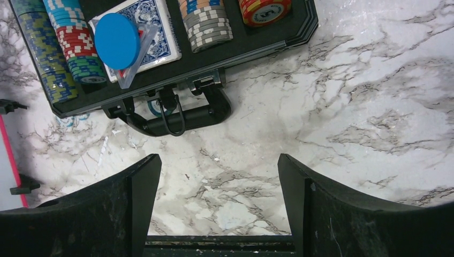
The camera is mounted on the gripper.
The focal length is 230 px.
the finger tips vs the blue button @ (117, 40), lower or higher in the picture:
lower
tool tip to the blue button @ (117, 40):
15.4 cm
